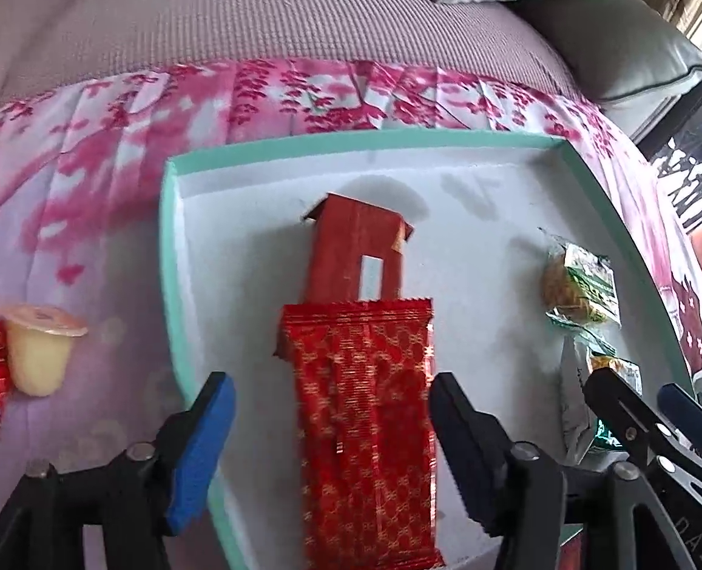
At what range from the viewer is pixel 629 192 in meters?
0.296

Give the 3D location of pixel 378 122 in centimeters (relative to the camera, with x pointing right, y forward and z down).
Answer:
(2.1, 24.6, -11.5)

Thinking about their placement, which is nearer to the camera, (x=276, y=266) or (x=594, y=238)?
(x=276, y=266)

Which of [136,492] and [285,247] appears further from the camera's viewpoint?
[285,247]

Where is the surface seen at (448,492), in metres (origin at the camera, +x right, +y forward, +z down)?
(0.047, 0.151, 0.096)

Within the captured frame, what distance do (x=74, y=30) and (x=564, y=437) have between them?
556mm

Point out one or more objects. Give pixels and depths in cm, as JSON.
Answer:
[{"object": "pale jelly cup", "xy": [39, 348], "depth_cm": 11.4}, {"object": "red carton-like snack box", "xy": [357, 256], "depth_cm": 16.3}]

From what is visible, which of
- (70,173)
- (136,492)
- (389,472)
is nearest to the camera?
(136,492)

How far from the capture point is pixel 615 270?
232 mm

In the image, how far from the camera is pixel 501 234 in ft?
0.736

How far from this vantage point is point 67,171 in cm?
17.8

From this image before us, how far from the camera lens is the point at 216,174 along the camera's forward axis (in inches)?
7.16

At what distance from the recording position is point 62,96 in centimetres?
20.6

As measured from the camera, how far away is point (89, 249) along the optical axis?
16.3 cm

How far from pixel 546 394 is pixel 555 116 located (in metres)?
0.284

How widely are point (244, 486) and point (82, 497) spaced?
8.6 centimetres

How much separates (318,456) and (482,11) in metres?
0.537

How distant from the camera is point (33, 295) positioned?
144 millimetres
